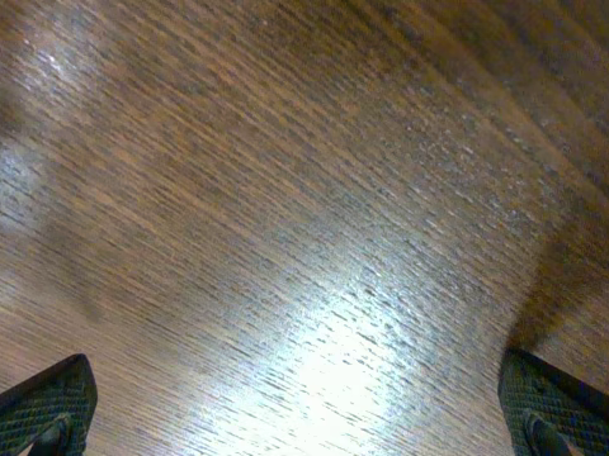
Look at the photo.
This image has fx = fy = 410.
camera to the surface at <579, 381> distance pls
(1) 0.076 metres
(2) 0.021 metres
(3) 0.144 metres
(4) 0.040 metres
1
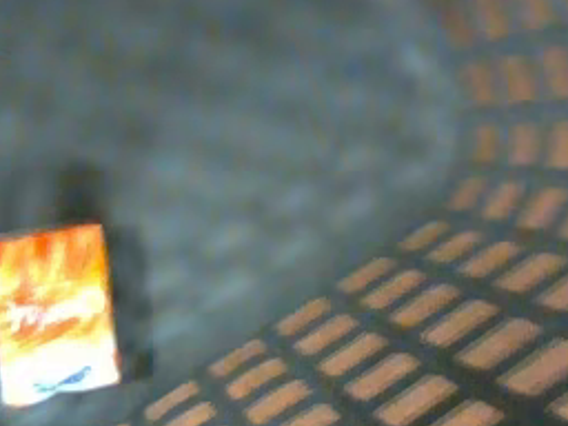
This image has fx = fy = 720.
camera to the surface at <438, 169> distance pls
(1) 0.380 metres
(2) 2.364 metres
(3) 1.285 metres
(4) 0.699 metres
1
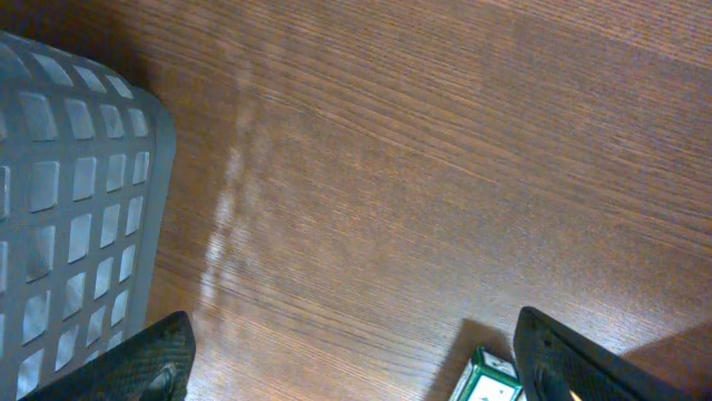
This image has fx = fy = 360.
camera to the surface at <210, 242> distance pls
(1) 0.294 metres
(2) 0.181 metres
1
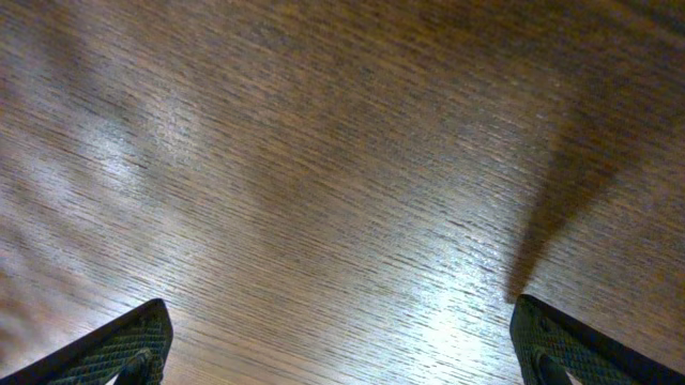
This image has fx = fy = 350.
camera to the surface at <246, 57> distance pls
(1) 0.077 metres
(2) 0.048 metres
1
